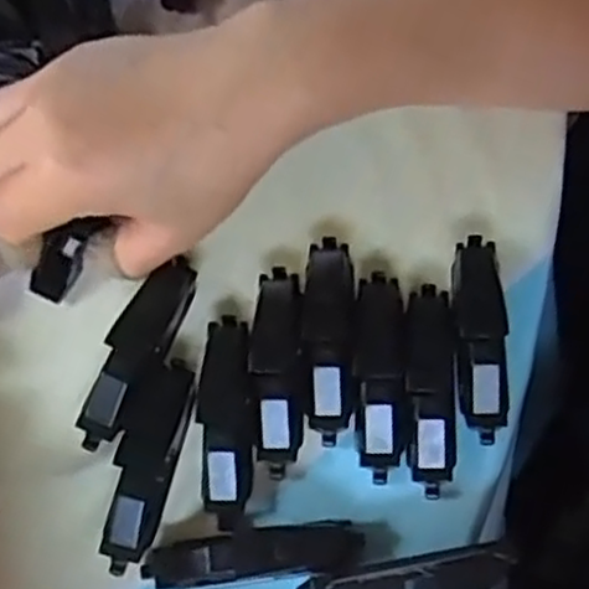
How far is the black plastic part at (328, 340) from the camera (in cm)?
34.8
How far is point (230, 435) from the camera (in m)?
0.34
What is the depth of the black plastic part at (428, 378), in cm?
34.4
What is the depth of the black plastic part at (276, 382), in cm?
34.4
